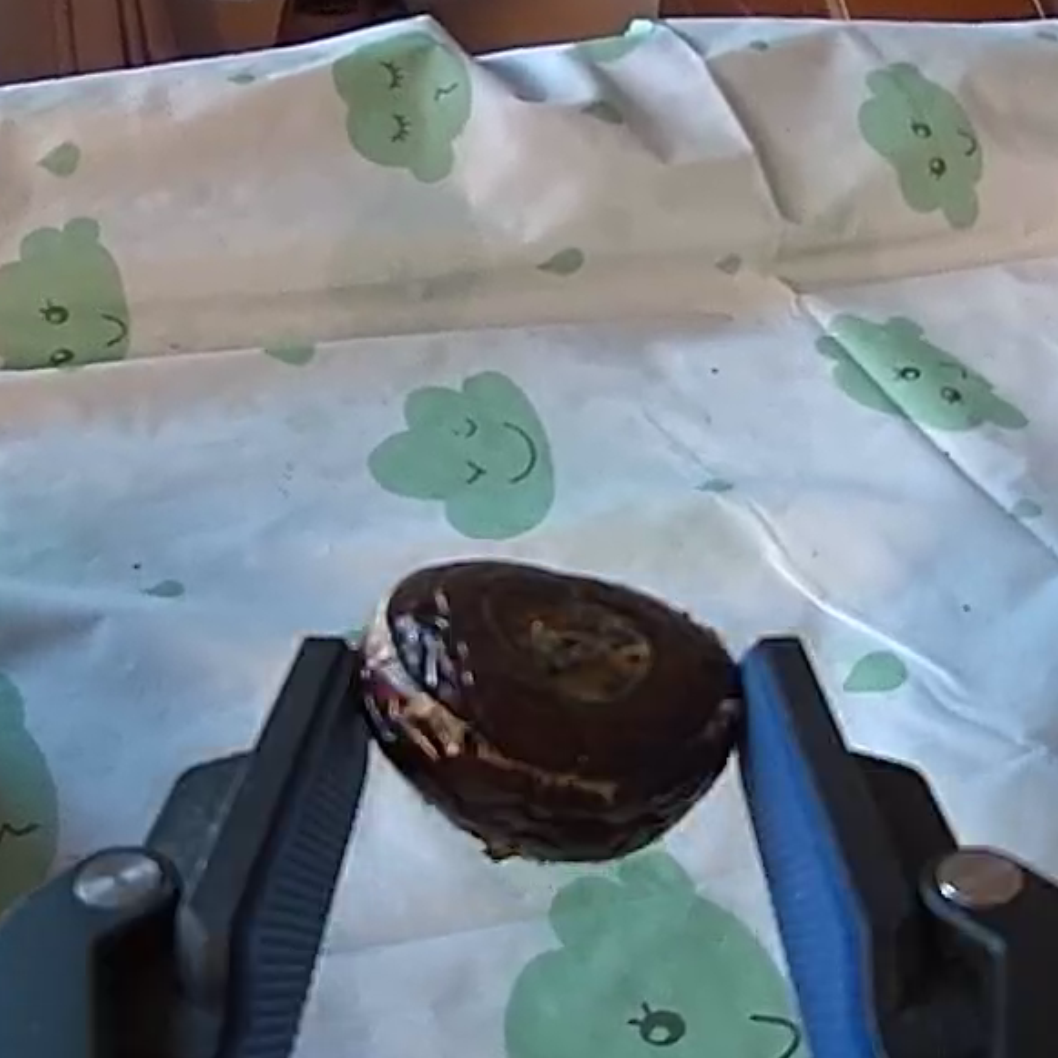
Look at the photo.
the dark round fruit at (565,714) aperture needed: 1.5 inches
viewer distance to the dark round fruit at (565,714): 4.1 inches
